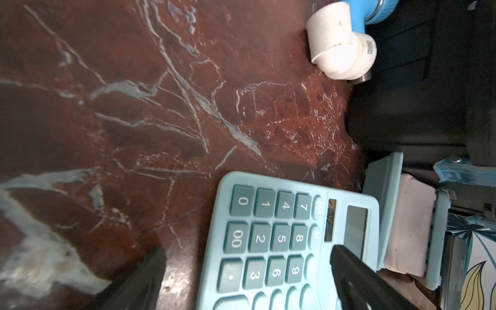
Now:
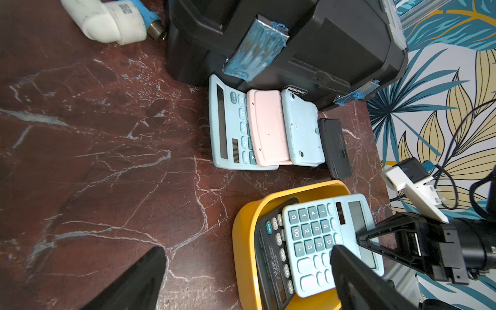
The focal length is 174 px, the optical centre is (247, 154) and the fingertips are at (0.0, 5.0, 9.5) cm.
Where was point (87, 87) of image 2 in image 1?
[287, 115]
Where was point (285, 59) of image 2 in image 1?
out of view
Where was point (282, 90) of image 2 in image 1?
[440, 191]
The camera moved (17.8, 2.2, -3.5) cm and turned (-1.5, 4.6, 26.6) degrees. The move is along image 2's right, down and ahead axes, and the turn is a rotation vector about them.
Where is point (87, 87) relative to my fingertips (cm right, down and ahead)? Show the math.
In image 1: (287, 115)
Lens distortion: small
With the camera's turn undone = (287, 115) rotated by (1.5, -4.6, -26.6) degrees = (251, 100)
Parallax in x = 251 − 87 = 164 px
Pixels from centre = 251 − 247 = 4 px
Depth = (focal length × move right − pixels from centre × move ahead) / parallax = (174 × 17.8 − 4 × (-3.5)) / 164 = (3097.2 − (-14)) / 164 = 3111.2 / 164 = 19.0 cm
Right of the camera ≈ -17.6 cm
Down from the camera ≈ -6.9 cm
From the fingertips = (right, down, depth) − fingertips = (-17.6, -6.9, 19.0) − (0.0, 5.0, 9.5) = (-17.6, -11.9, 9.5) cm
Between the fingers? no
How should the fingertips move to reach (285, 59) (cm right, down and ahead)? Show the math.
In image 1: out of view, so can't triangulate
Depth by eye ≈ 21.3 cm
Right of the camera ≈ 4.7 cm
Down from the camera ≈ -10.9 cm
From the fingertips = (right, down, depth) − fingertips = (4.7, -10.9, 21.3) − (0.0, 5.0, 9.5) = (4.7, -15.9, 11.8) cm
Between the fingers? no
